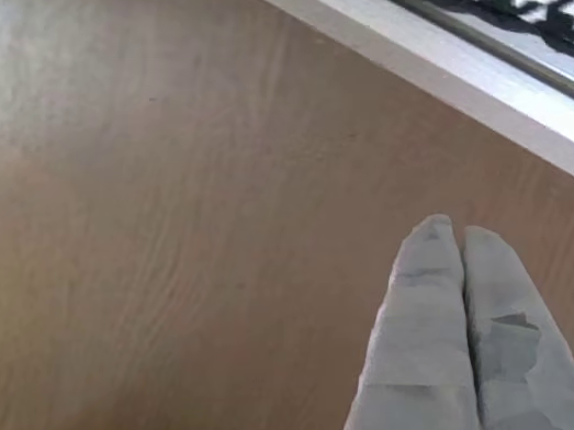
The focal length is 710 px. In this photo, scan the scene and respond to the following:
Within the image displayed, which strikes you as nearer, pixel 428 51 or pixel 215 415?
pixel 428 51

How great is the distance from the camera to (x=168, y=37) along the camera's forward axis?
0.491 meters

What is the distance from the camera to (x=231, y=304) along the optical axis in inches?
20.01

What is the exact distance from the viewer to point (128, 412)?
1.989 ft

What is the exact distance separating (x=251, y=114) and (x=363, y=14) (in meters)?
0.146

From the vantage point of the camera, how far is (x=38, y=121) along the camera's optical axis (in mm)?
591

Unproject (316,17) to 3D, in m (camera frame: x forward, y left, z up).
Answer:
(0.350, -0.016, 0.094)

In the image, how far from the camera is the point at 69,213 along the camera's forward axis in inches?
23.32

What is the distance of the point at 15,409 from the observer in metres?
0.712

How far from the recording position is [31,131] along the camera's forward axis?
1.967ft

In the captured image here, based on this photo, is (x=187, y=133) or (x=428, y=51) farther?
(x=187, y=133)

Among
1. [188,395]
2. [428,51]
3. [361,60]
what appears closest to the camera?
[428,51]

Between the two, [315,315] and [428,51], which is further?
[315,315]

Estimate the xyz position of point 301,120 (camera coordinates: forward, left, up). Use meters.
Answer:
(0.439, -0.010, 0.056)

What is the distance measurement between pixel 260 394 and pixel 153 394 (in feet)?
0.376

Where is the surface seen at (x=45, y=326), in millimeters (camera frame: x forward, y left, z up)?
(650, 207, -99)

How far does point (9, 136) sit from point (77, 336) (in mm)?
171

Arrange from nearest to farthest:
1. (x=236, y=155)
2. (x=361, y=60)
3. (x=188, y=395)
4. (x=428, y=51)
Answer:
1. (x=428, y=51)
2. (x=361, y=60)
3. (x=236, y=155)
4. (x=188, y=395)

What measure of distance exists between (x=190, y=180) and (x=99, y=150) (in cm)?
9.1

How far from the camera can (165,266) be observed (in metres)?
0.541

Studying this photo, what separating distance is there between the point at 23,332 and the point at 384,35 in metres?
0.481

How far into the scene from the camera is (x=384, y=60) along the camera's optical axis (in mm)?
334

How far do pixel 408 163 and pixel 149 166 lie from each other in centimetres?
20.7
